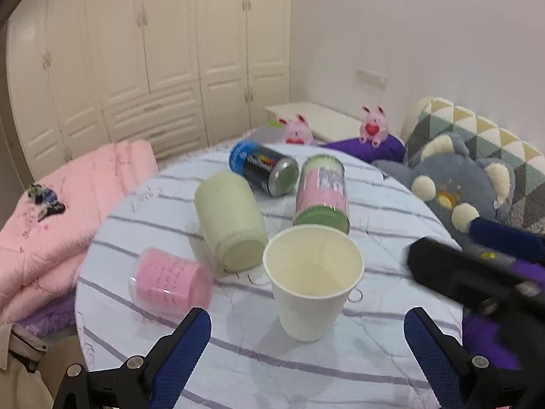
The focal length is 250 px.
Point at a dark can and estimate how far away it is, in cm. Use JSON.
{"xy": [263, 166], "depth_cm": 35.2}
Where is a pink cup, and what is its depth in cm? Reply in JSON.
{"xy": [166, 284], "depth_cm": 19.6}
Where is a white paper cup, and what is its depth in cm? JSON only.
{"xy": [314, 264], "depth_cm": 21.9}
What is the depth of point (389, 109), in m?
1.221
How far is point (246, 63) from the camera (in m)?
1.584
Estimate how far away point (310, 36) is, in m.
1.421
